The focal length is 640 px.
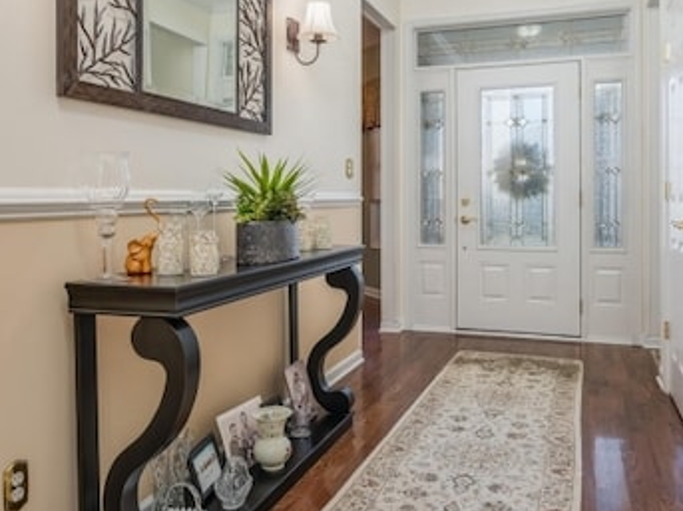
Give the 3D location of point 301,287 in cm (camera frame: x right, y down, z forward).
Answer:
(-20, 15, 323)

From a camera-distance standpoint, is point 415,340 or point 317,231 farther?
point 415,340

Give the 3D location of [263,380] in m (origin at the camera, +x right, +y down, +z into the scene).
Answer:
(-0.34, 0.55, 2.87)

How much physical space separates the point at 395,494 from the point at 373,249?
14.4 ft

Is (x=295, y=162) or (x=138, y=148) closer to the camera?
(x=138, y=148)

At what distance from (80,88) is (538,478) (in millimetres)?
2069

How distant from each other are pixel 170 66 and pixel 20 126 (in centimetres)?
66

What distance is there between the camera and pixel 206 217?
218 cm

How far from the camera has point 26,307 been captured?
5.38ft

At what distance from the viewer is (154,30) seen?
204 cm

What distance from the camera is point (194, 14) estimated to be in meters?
2.24

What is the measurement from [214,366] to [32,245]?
3.26 ft

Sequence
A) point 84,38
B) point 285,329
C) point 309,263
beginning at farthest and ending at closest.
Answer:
1. point 285,329
2. point 309,263
3. point 84,38

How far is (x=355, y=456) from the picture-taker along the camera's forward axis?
2.67m

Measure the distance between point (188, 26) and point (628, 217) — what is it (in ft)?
11.4

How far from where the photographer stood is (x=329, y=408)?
302 cm

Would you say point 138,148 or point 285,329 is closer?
point 138,148

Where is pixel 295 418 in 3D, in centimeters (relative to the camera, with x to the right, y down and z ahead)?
(-20, 70, 282)

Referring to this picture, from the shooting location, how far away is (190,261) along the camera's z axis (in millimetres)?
1980

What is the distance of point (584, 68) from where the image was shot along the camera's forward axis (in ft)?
14.8

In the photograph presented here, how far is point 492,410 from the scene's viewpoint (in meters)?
3.19

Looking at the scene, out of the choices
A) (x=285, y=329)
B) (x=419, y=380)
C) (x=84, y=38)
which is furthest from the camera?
(x=419, y=380)

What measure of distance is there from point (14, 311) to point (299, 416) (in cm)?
148
